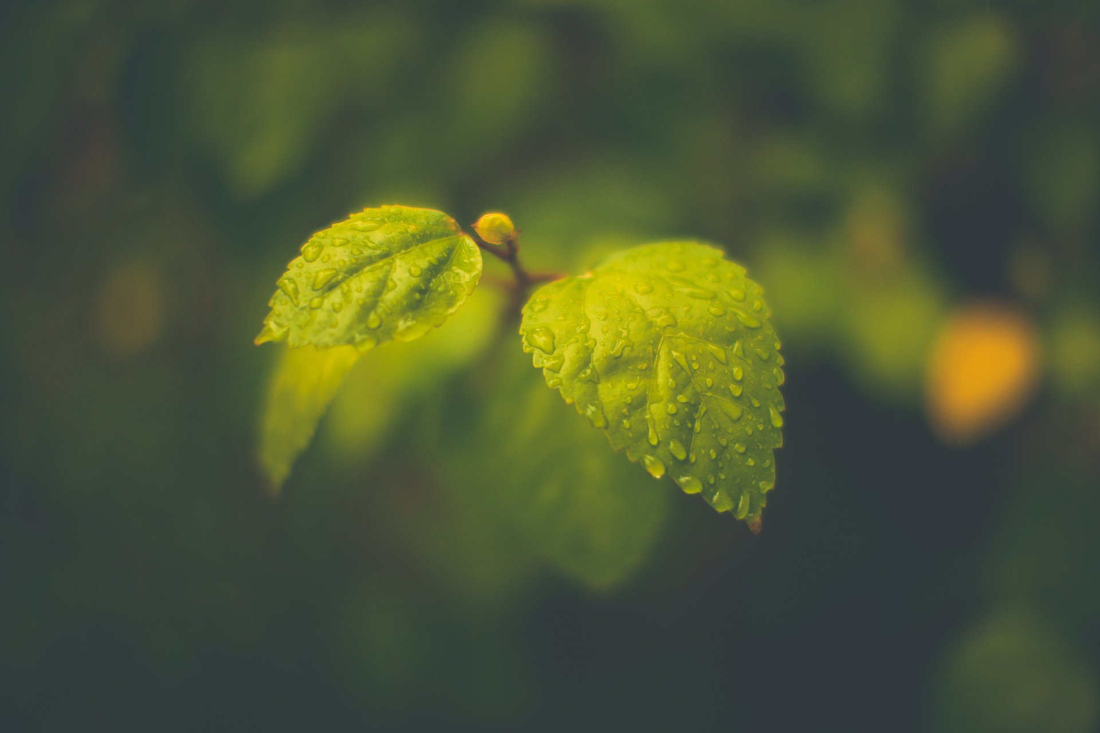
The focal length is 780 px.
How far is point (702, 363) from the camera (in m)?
0.081
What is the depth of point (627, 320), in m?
0.084
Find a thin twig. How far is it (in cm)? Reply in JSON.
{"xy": [516, 271], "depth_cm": 10.4}
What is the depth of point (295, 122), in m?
0.151
